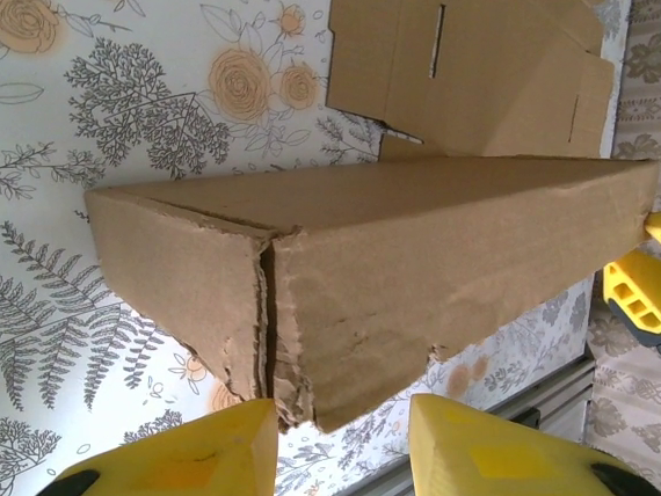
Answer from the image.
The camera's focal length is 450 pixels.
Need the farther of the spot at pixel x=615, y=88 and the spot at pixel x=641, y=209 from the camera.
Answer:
The spot at pixel x=615, y=88.
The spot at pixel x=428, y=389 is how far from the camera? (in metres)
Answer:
About 0.431 m.
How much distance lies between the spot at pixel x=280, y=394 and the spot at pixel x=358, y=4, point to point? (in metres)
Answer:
About 0.284 m.
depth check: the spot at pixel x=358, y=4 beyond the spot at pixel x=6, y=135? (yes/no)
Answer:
Yes.
